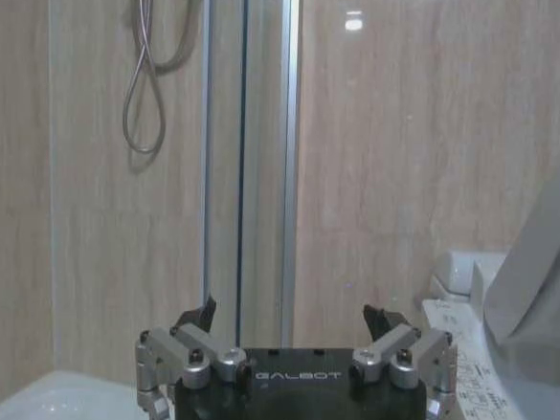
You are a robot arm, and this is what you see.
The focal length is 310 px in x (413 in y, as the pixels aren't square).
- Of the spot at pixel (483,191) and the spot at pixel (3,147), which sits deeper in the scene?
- the spot at pixel (3,147)
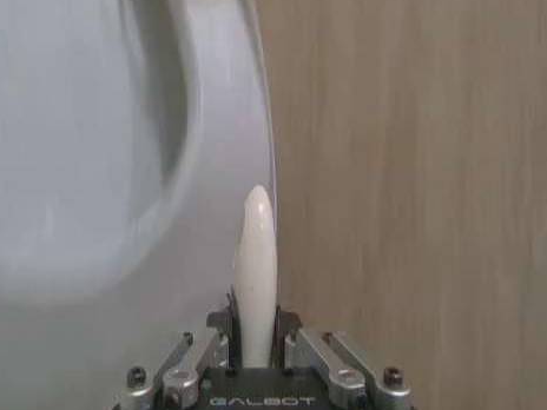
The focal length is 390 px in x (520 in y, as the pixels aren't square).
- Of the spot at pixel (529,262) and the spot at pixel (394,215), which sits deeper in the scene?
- the spot at pixel (394,215)
